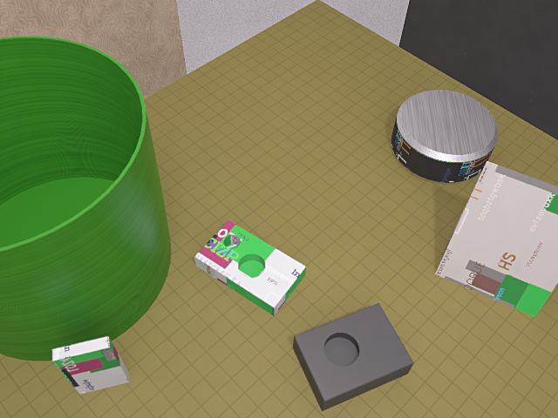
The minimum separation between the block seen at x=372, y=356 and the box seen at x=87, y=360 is 11.1 centimetres.
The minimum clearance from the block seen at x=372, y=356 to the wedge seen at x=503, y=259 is 6.0 centimetres.
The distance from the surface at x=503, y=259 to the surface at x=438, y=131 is 12.4 centimetres.
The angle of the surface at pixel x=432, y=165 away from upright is 0°.
